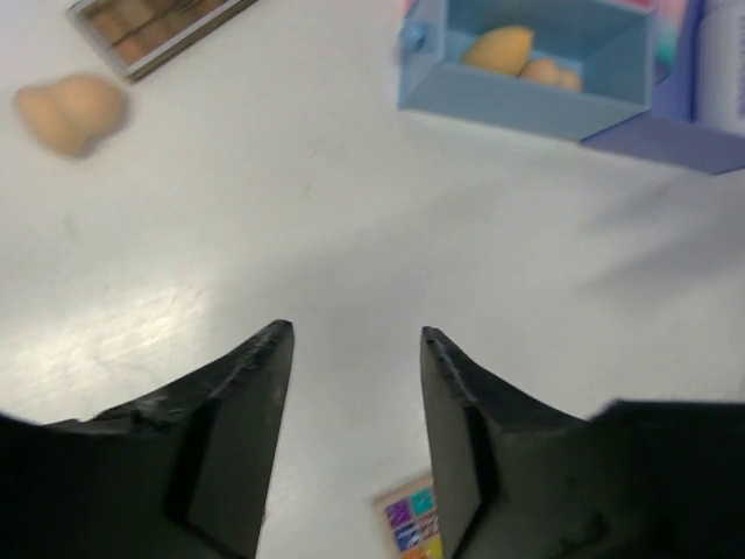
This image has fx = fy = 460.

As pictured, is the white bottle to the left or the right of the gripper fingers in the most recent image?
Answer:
right
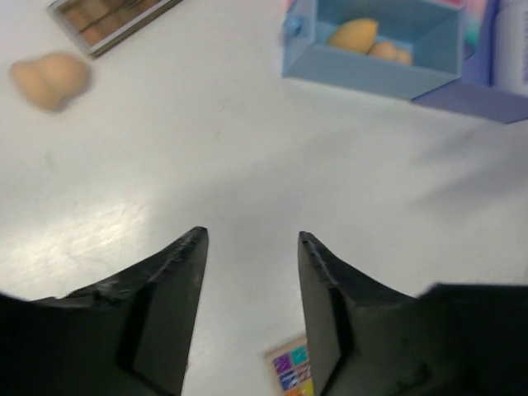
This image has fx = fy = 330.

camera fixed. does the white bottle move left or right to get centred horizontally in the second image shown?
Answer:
left
